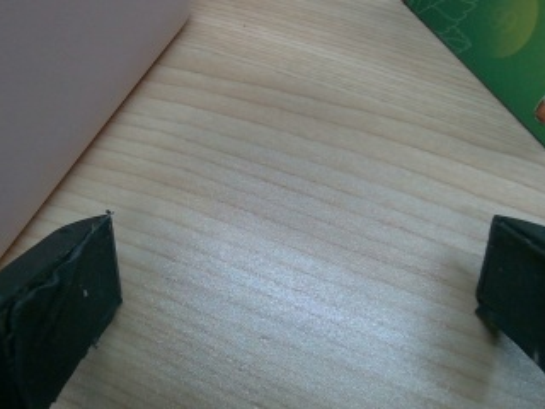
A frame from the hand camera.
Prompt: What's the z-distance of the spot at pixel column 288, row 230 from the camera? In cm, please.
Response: 10.6 cm

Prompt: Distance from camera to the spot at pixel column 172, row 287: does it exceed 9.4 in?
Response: no

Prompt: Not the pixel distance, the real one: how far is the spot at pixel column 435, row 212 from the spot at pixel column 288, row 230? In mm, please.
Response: 43 mm

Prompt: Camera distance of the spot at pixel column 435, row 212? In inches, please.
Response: 4.3 in

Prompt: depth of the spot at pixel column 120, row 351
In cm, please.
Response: 9.1 cm

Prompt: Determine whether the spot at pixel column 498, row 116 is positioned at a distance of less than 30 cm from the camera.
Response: yes

